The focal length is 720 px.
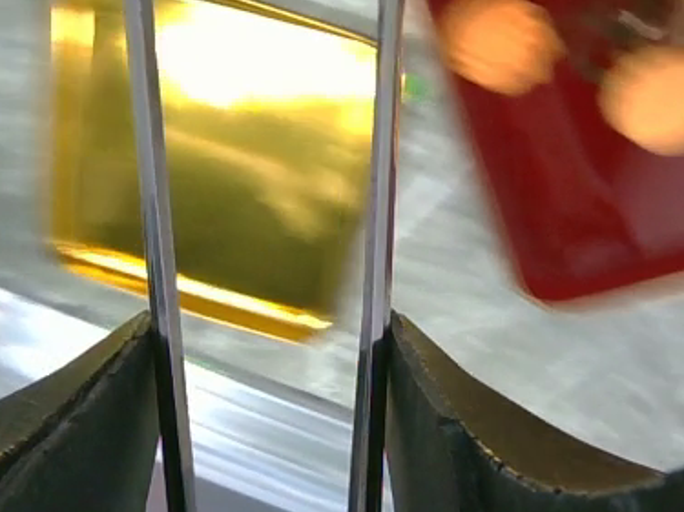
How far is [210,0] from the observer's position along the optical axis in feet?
1.111

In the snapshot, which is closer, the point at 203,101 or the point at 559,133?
the point at 559,133

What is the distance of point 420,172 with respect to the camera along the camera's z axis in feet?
1.186

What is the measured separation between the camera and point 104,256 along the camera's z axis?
0.419m

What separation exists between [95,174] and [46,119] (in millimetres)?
40

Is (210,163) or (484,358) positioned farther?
(484,358)

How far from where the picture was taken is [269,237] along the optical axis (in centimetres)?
39.3

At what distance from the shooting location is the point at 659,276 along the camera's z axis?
359 millimetres

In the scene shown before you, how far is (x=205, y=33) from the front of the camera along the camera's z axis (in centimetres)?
34.7

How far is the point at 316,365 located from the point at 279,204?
0.104m

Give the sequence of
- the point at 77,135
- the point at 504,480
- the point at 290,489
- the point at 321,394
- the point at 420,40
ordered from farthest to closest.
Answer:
1. the point at 290,489
2. the point at 321,394
3. the point at 77,135
4. the point at 420,40
5. the point at 504,480

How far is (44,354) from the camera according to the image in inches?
18.38

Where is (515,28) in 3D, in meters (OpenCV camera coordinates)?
(0.074, -0.098, 0.309)

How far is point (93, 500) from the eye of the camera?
0.096 m

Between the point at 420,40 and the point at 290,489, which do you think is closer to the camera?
the point at 420,40

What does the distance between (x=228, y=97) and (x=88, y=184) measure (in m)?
0.103

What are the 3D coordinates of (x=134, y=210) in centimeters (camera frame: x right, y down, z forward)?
(-11.9, -2.6, 40.2)

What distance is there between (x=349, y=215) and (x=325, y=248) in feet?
0.080

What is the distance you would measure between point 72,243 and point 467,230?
0.231 meters

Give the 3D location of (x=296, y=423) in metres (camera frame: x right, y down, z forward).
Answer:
(-0.029, 0.105, 0.451)

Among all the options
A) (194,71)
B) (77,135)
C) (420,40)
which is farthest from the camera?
(77,135)

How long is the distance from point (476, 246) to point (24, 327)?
295 millimetres

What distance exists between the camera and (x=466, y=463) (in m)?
0.076
